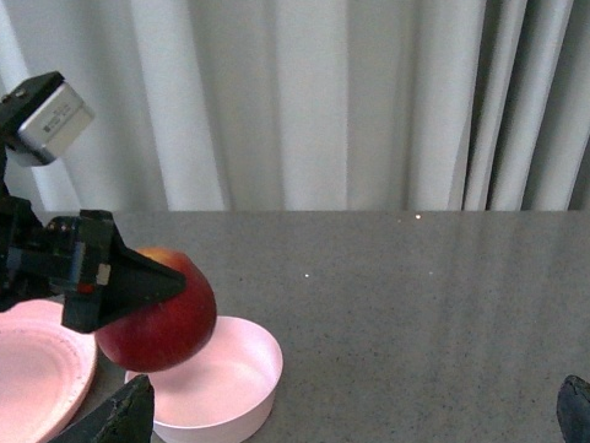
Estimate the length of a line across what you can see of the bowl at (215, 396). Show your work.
Physical span ≈ 11.4 cm
Opposite edges: (160, 437), (276, 342)
Apparent span = √((276 − 160)² + (437 − 342)²) = 150 px
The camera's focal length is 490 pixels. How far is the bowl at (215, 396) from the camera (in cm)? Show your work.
Distance = focal length × physical span ÷ apparent span = 490 × 11.4 ÷ 150 = 37.2 cm
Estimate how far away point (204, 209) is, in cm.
71.7
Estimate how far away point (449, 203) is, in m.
0.686
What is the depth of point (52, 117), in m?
0.260
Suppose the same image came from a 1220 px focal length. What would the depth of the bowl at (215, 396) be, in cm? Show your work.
Distance = focal length × physical span ÷ apparent span = 1220 × 11.4 ÷ 150 = 92.7 cm
